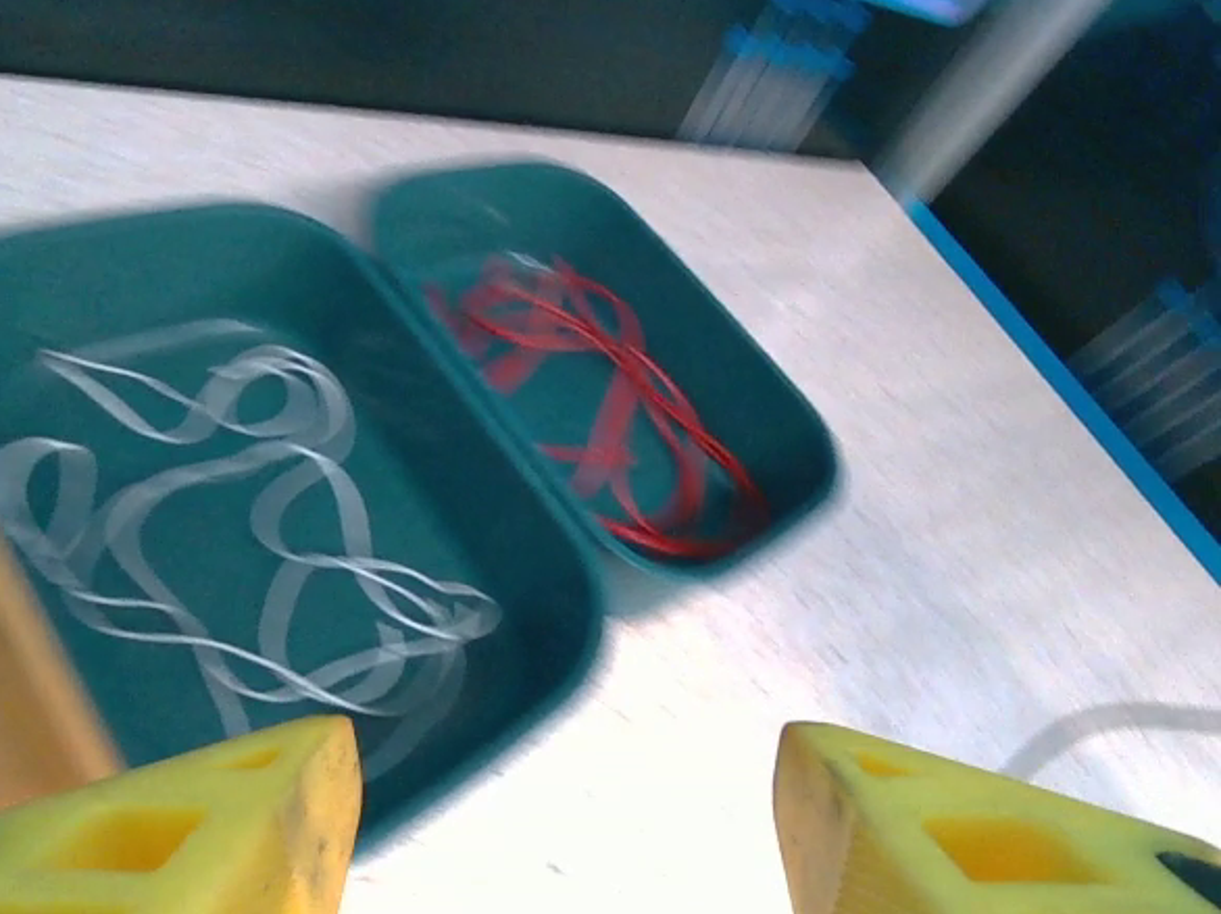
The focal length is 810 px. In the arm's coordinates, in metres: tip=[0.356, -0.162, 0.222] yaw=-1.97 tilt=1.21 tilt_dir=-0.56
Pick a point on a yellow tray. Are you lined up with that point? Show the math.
Yellow tray: pixel (9, 733)
Where the gripper would land if lowered straight down: below the image
Error right in the image ≈ -0.099 m
Error up in the image ≈ 0.060 m
Image right, in the arm's axes = (cos(yaw), sin(yaw)) = (cos(-1.97), sin(-1.97)) = (-0.389, -0.921)
Image up, in the arm's axes = (-sin(yaw), cos(yaw)) = (0.921, -0.389)
Move = error right * image right + error up * image up = -0.099 * (-0.389, -0.921) + 0.060 * (0.921, -0.389) = (0.094, 0.068) m
Goal = tip + move = (0.356, -0.162) + (0.094, 0.068) = (0.450, -0.094) m
Length of the move = sqrt(0.094^2 + 0.068^2) = 0.116 m
Lined up (within 0.02 m)? 0.116 >= 0.02, so no
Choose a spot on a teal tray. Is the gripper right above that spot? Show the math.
Teal tray: pixel (459, 504)
Where the gripper would land if lowered straight down: below the image
Error right in the image ≈ 0.028 m
Error up in the image ≈ 0.173 m
Image right, in the arm's axes = (cos(yaw), sin(yaw)) = (cos(-1.97), sin(-1.97)) = (-0.389, -0.921)
Image up, in the arm's axes = (-sin(yaw), cos(yaw)) = (0.921, -0.389)
Move = error right * image right + error up * image up = 0.028 * (-0.389, -0.921) + 0.173 * (0.921, -0.389) = (0.148, -0.093) m
Goal = tip + move = (0.356, -0.162) + (0.148, -0.093) = (0.504, -0.255) m
Length of the move = sqrt(0.148^2 + (-0.093)^2) = 0.175 m
Lined up (within 0.02 m)? 0.175 >= 0.02, so no
